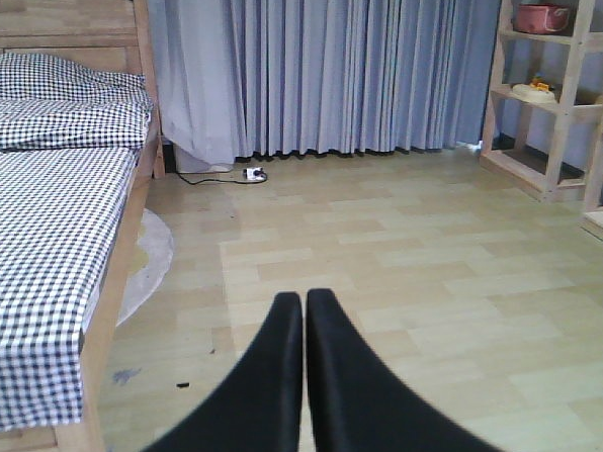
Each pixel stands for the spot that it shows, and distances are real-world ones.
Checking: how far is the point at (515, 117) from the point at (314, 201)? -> 5.0 ft.
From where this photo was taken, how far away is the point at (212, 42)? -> 9.0 ft.
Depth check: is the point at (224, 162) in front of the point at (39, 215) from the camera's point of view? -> No.
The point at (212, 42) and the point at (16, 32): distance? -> 3.2 ft.
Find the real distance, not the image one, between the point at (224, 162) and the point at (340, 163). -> 2.5 ft.
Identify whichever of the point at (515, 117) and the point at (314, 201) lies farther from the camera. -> The point at (515, 117).
